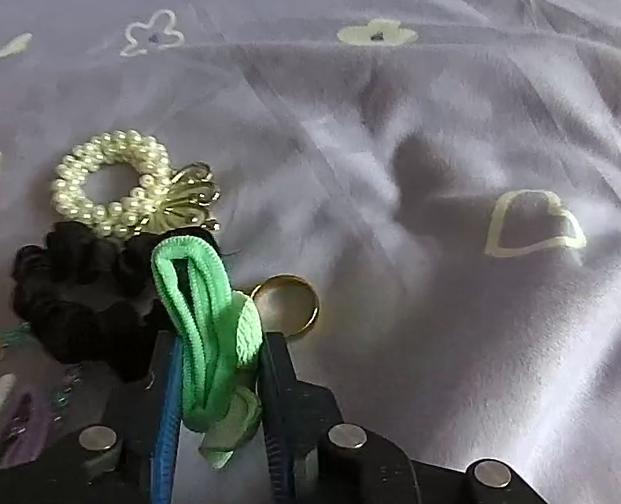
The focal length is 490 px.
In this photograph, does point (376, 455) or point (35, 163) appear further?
point (35, 163)

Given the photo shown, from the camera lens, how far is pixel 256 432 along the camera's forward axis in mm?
130

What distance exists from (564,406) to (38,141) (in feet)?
0.899

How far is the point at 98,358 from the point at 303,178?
10.3cm

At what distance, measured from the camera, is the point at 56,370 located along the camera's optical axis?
15.5 centimetres

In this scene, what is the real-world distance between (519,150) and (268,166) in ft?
0.339

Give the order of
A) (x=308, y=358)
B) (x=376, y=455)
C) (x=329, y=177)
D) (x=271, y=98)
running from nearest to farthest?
(x=376, y=455) → (x=308, y=358) → (x=329, y=177) → (x=271, y=98)

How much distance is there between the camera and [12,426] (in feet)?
0.407

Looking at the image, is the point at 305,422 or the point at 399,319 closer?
the point at 305,422

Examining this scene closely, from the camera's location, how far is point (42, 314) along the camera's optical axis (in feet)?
0.474

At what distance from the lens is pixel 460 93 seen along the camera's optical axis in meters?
0.193

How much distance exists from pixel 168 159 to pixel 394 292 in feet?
0.375

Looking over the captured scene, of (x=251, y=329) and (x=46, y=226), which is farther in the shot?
(x=46, y=226)

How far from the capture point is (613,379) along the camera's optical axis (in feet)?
0.380

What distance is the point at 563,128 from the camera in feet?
0.591

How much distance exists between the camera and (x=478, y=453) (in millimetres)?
106

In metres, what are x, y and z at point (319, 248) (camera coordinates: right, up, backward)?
(0.003, 0.001, -0.170)

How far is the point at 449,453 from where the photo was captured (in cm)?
10.9

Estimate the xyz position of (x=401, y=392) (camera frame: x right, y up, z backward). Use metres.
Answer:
(0.026, -0.038, -0.127)

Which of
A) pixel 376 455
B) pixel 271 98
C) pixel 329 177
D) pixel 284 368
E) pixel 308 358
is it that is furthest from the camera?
pixel 271 98

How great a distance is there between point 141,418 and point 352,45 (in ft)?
0.637

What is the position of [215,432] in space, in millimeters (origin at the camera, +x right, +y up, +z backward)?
(-23, -47, -116)

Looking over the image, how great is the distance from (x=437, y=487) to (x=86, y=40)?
337 mm
